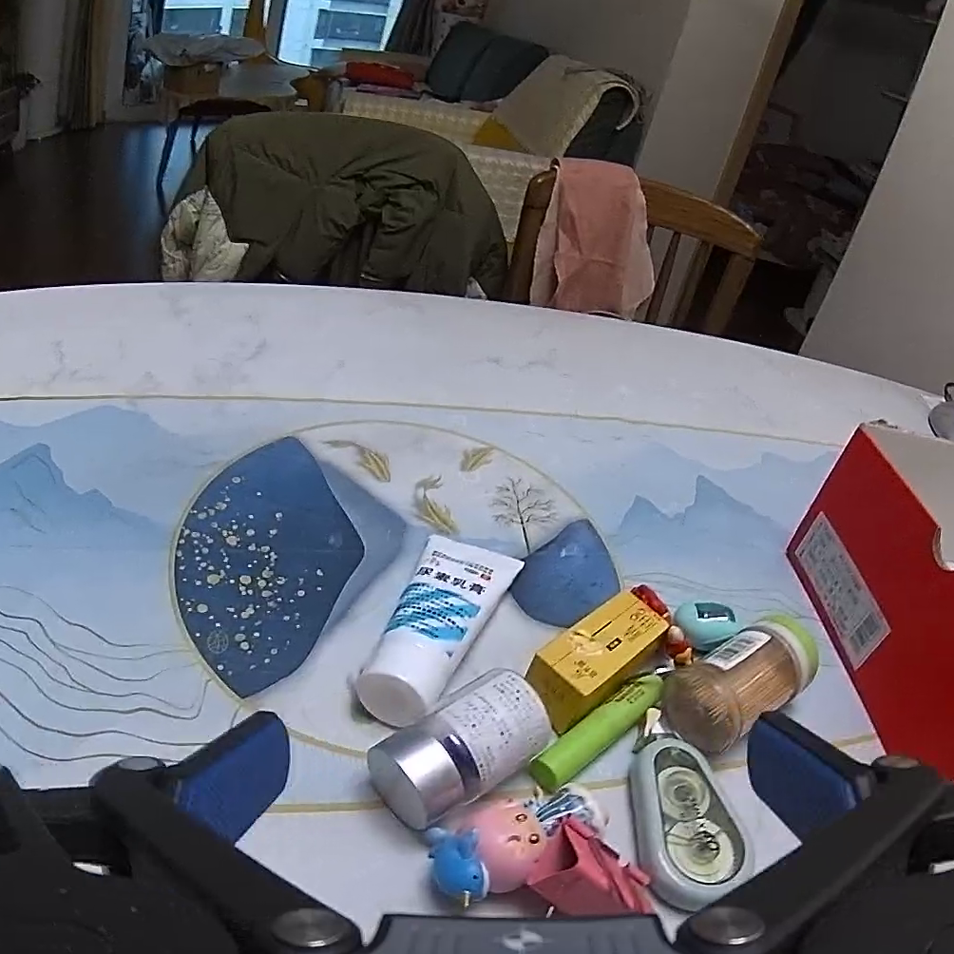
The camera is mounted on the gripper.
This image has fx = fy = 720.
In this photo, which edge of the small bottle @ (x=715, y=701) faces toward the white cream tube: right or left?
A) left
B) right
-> A)
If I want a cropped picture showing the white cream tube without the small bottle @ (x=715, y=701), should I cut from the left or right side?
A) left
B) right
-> B)
